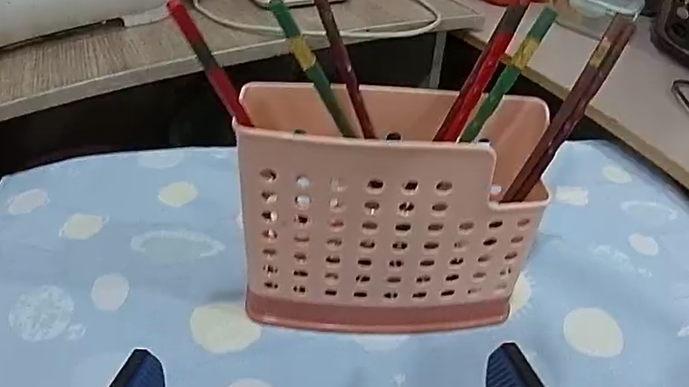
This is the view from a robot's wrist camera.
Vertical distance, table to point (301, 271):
0.046 m
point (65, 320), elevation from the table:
0.000 m
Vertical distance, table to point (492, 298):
0.022 m
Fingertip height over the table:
0.173 m
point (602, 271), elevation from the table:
0.000 m
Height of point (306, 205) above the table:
0.098 m
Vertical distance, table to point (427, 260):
0.058 m
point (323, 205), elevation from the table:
0.100 m
